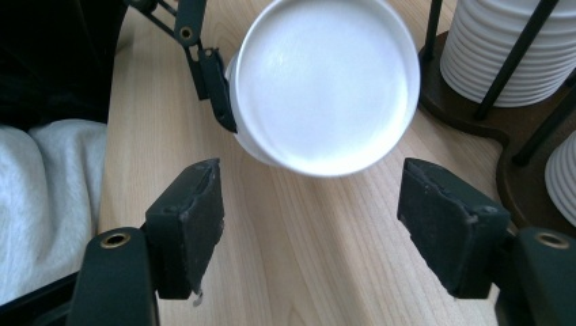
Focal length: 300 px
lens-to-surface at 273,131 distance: 5.2 inches
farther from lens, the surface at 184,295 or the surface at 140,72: the surface at 140,72
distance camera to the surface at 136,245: 2.5 inches
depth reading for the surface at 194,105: 10.6 inches
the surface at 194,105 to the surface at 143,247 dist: 8.9 inches
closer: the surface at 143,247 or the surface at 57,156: the surface at 143,247
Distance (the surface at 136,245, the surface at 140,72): 11.9 inches
